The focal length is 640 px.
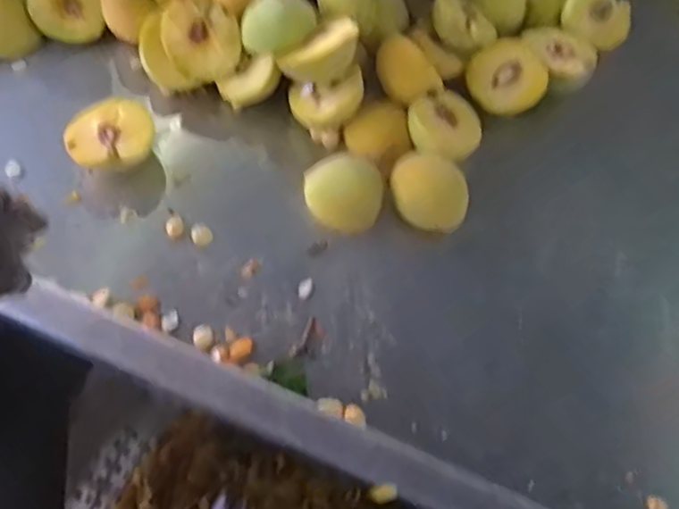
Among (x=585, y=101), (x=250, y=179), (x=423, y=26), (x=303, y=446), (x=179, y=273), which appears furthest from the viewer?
(x=585, y=101)

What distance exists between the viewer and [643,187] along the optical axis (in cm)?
60.2

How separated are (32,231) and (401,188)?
25.6cm

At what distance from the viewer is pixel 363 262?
0.48 m

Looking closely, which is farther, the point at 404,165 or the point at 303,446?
the point at 404,165

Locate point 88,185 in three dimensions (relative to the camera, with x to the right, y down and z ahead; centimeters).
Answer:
(-19.5, -5.4, 49.6)

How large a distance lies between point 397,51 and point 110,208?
255 millimetres

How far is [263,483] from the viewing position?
0.69 m

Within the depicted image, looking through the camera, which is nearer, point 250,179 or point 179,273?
point 179,273

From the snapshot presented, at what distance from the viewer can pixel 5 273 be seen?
30.5cm

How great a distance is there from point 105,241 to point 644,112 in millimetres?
507

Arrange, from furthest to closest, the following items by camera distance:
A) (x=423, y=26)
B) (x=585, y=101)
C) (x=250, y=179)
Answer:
1. (x=585, y=101)
2. (x=423, y=26)
3. (x=250, y=179)

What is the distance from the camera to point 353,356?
1.423ft

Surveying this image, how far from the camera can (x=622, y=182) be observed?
611mm

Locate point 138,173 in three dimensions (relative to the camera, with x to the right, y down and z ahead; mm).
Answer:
(-157, -63, 499)

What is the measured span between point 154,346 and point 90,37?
0.32 m

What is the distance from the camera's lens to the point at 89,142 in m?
0.47

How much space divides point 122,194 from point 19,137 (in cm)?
10.9

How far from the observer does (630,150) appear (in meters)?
0.62

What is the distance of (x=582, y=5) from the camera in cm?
57.5

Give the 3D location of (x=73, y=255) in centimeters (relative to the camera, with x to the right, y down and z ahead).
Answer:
(-19.4, 0.1, 46.7)

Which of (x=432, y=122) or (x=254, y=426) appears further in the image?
(x=432, y=122)
